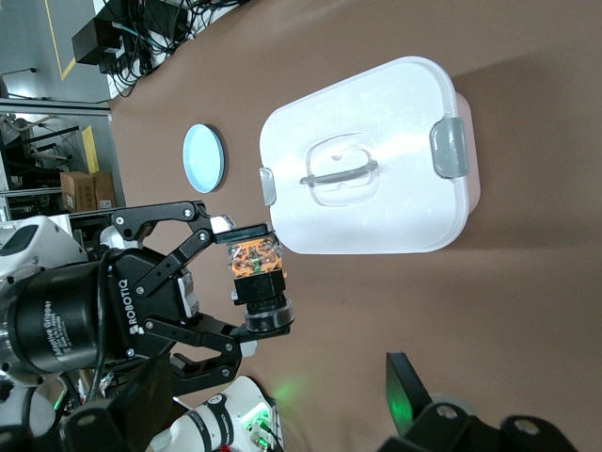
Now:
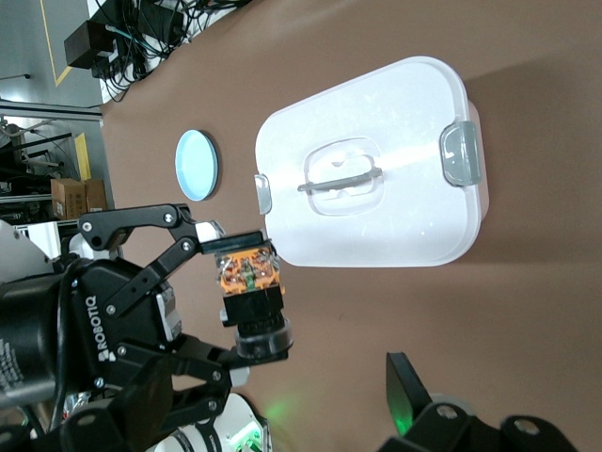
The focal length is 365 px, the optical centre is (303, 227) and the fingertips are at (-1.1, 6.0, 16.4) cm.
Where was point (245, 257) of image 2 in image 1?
[252, 246]
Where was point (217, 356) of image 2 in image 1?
[229, 331]
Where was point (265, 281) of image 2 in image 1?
[270, 266]
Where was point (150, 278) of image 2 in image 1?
[172, 264]
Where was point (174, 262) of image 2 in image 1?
[193, 250]
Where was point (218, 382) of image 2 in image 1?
[230, 353]
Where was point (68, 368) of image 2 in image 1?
[106, 339]
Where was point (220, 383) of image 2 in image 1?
[232, 354]
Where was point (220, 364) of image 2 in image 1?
[232, 338]
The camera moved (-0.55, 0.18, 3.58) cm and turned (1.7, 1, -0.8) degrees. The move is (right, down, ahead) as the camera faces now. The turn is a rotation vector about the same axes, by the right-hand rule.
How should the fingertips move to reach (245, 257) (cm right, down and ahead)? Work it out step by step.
Match in image 1: (252, 246)
Lens distortion: small
Corrected for the turn = (252, 246) rotated by (-1.7, -1, 0.8) degrees = (245, 256)
Parallax in y = 256 - 257 = -1 px, too small to triangulate
Depth ≈ 19.7 cm
Right of the camera = (x - centre x) × depth / focal length = (245 - 303) × 19.7 / 365 = -3.1 cm
Down from the camera = (y - centre y) × depth / focal length = (257 - 227) × 19.7 / 365 = 1.6 cm
From the fingertips = (right, down, depth) - fingertips = (-3.1, 1.6, 19.7) - (-1.1, 6.0, 16.4) = (-2.0, -4.4, 3.3) cm
Would the fingertips close on that exact spot? no
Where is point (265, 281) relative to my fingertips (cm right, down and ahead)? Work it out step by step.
Match in image 1: (270, 266)
Lens distortion: small
Corrected for the turn = (270, 266) rotated by (-1.7, -1, 0.8) degrees = (263, 277)
Parallax in y = 277 - 281 = -4 px, too small to triangulate
Depth ≈ 19.9 cm
Right of the camera = (x - centre x) × depth / focal length = (265 - 303) × 19.9 / 365 = -2.1 cm
Down from the camera = (y - centre y) × depth / focal length = (281 - 227) × 19.9 / 365 = 2.9 cm
From the fingertips = (right, down, depth) - fingertips = (-2.1, 2.9, 19.9) - (-1.1, 6.0, 16.4) = (-1.0, -3.1, 3.5) cm
Would the fingertips close on that exact spot? no
